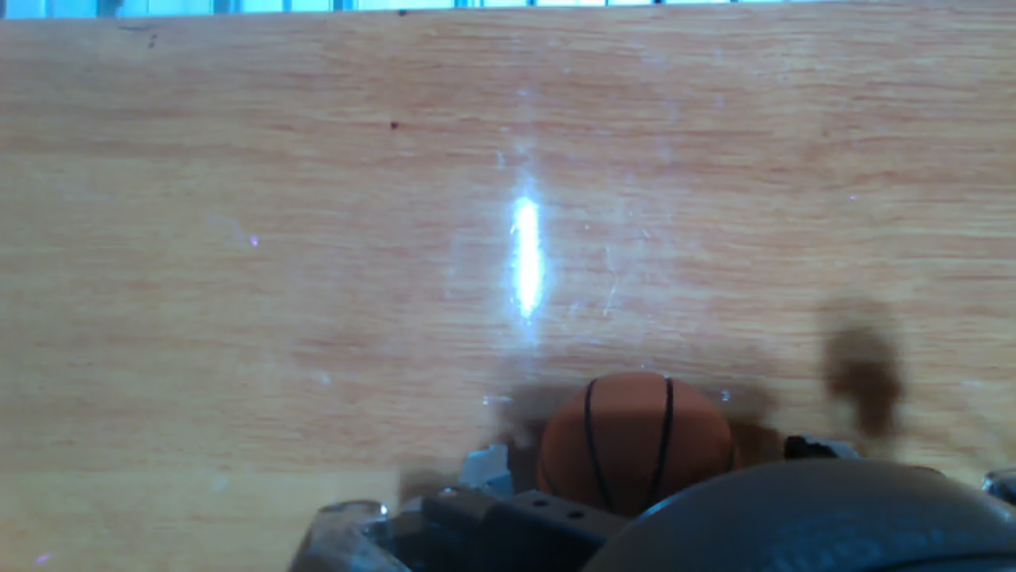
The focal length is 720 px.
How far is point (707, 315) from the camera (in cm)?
25.2
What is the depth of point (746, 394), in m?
0.250
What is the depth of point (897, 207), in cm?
25.2
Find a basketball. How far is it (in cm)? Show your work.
Position in the image: (637, 436)
Endpoints: (539, 482), (710, 402)
Size in the image = √((710 − 539)² + (482 − 402)²) = 189 px
Real size ≈ 5.5 cm
Distance = focal length × real size ÷ size in the image = 720 × 5.5 ÷ 189 = 21.0 cm
